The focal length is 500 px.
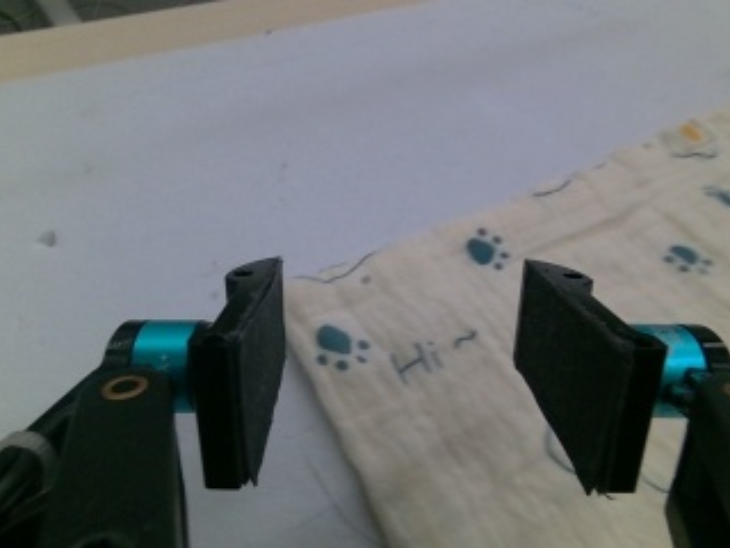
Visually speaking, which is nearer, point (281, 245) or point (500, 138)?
point (281, 245)

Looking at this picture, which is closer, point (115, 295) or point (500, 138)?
point (115, 295)

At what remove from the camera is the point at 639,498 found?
13.3 cm

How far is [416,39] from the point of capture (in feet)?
0.848

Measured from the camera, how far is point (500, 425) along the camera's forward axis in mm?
141

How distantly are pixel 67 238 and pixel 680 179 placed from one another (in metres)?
0.244

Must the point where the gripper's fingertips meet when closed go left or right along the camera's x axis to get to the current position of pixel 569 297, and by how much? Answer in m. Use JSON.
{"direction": "right", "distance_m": 0.029}

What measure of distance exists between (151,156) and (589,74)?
0.219 m

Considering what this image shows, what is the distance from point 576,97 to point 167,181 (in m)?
0.195

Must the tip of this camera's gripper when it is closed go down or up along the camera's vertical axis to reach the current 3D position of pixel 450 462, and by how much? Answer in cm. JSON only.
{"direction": "down", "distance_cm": 4.3}

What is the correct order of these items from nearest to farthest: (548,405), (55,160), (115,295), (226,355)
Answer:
(226,355), (548,405), (115,295), (55,160)

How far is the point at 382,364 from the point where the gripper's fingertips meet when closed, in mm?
39

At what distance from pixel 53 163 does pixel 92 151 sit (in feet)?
0.045

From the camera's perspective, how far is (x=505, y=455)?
0.136 meters

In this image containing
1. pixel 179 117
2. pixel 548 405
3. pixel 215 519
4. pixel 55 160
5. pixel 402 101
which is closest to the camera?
pixel 548 405

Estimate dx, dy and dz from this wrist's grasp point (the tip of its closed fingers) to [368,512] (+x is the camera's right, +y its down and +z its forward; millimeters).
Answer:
(-6, 52, 10)

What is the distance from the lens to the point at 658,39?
292 millimetres

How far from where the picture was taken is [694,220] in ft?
0.665

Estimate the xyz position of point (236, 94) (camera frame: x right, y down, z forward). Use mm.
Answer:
(-56, -78, 214)

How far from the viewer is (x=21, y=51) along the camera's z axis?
22.2 centimetres

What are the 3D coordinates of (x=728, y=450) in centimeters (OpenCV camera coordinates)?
(4.2, 2.0, 5.7)

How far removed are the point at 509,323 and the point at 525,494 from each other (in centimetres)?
5.3

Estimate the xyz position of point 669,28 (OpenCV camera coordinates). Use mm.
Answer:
(185, -149, 302)

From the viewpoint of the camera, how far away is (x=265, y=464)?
12.7cm

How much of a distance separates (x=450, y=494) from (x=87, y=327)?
0.368ft

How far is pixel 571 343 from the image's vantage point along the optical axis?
0.280ft

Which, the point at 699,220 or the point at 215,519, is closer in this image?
the point at 215,519
